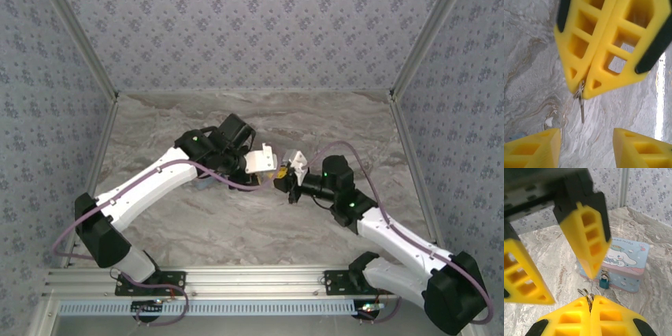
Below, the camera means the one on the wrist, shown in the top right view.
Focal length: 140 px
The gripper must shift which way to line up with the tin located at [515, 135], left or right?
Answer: Left
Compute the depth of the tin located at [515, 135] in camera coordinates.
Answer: Around 28.8cm
